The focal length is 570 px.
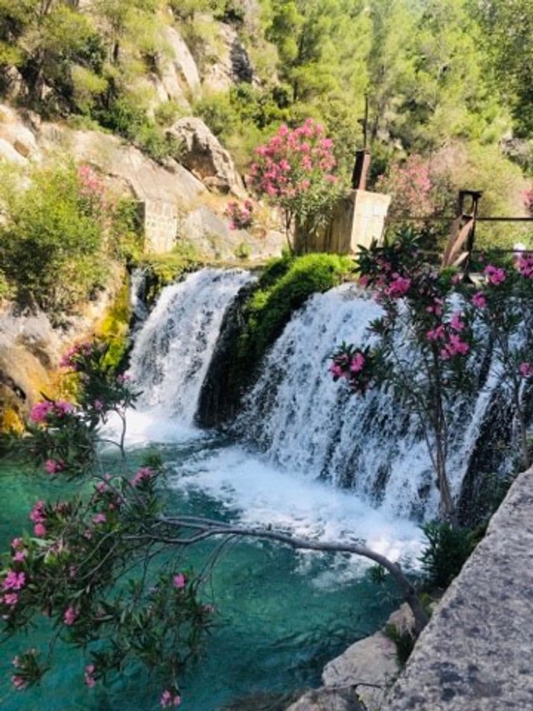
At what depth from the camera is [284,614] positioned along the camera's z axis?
5480 millimetres

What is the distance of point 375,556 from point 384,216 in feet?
32.8

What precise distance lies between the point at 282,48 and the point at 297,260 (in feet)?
78.7

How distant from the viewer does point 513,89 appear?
15.9 meters

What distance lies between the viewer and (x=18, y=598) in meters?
2.68

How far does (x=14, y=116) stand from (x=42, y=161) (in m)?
2.48

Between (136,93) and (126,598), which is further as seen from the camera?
(136,93)

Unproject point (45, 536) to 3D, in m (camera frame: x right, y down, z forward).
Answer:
(-1.18, 0.97, 3.06)

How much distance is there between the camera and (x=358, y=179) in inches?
475

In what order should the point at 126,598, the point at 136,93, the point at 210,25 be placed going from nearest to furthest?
1. the point at 126,598
2. the point at 136,93
3. the point at 210,25

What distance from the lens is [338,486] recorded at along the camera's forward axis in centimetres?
844

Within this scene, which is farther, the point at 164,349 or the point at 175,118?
the point at 175,118

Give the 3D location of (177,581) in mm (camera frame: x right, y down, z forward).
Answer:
(-470, 1197, 3045)

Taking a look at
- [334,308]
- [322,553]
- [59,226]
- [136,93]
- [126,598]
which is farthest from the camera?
[136,93]

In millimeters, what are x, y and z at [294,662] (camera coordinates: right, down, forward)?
(231, 2567, 4801)

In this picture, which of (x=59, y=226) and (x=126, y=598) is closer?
(x=126, y=598)

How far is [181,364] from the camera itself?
12297 mm

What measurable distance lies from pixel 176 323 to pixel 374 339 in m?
5.21

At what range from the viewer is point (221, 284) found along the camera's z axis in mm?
12633

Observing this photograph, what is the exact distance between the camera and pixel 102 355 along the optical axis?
12.2 feet

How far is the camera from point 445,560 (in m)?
4.15

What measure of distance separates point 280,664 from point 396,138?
108 feet

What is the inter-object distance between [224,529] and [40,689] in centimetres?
262
